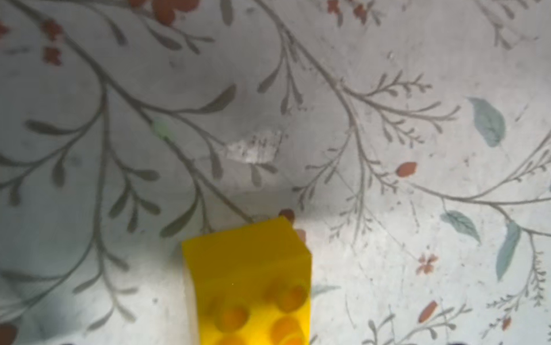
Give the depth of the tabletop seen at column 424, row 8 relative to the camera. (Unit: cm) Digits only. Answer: 10.9
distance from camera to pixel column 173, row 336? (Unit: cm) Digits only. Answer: 11.9
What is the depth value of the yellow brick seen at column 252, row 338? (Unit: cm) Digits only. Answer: 10.4
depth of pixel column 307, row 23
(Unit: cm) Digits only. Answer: 9.6
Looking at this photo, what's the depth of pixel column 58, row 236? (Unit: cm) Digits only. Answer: 9.3
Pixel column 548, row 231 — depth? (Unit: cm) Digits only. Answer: 18.4
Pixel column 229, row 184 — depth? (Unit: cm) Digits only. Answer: 10.6
